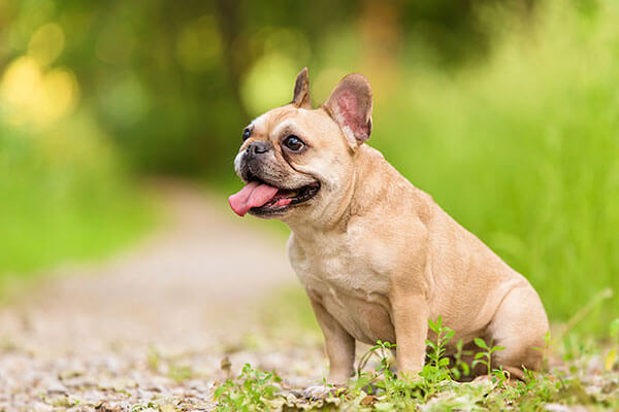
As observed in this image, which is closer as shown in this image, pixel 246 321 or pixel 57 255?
pixel 246 321

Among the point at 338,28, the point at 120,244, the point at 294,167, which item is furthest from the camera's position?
the point at 338,28

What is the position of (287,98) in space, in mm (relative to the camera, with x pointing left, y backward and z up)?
(775, -26312, 3766)

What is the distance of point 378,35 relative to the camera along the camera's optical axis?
614 inches

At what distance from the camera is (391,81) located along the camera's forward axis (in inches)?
587

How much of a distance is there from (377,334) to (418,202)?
605 millimetres

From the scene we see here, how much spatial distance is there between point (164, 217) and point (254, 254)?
214 inches

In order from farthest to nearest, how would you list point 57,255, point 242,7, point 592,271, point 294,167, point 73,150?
point 242,7 > point 73,150 > point 57,255 > point 592,271 > point 294,167

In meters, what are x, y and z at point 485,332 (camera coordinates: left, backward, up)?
(-0.82, -3.52, -0.59)

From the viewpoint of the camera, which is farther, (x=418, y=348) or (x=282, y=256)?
(x=282, y=256)

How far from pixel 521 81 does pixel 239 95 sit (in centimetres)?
1531

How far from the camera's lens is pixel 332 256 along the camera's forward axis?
3096 millimetres

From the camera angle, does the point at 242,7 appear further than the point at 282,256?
Yes

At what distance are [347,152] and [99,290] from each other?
5.93 metres

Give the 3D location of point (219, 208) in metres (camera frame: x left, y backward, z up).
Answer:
(2.24, -18.70, -0.06)

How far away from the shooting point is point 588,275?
16.4ft

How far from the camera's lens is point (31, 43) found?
16.0 m

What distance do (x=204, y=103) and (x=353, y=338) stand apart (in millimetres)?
23469

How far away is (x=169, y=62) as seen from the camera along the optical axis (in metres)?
22.6

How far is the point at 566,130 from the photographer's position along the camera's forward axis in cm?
544

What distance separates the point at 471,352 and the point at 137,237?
1090cm

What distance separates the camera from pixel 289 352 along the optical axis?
516 centimetres

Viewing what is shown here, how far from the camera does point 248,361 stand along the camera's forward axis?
15.6 feet
